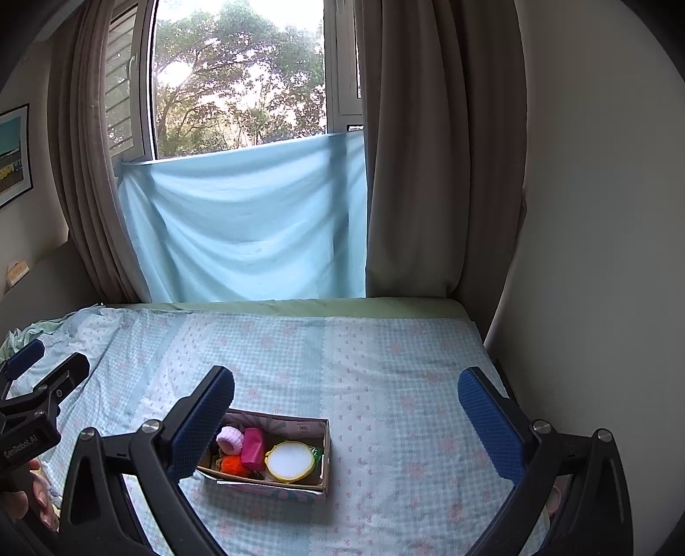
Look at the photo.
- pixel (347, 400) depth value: 66.8 centimetres
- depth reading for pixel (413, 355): 78.5 centimetres
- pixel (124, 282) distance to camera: 104.3 centimetres
